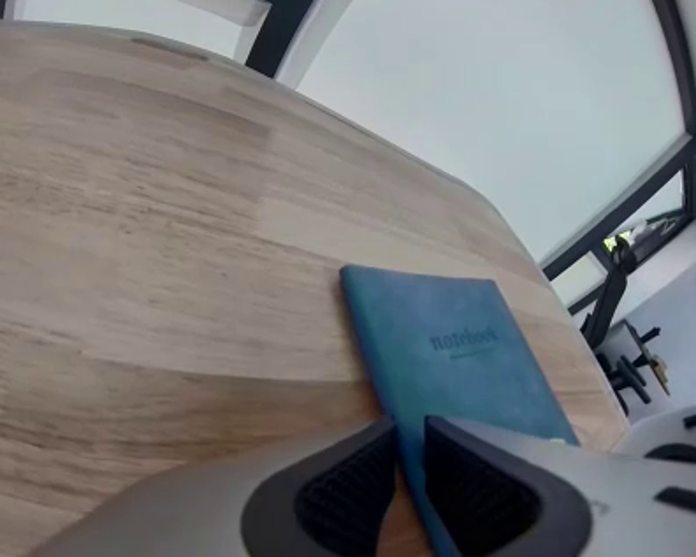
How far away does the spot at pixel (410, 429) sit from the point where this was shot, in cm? About 11 cm.
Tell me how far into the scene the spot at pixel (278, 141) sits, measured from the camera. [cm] It's roughly 23 cm from the lens.
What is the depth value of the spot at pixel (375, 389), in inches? 5 in or so.
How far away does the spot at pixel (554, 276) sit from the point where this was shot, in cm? The spot at pixel (554, 276) sits about 125 cm away.
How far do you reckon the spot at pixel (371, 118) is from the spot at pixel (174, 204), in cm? Around 77 cm, point to point.
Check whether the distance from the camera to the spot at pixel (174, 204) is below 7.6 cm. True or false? false
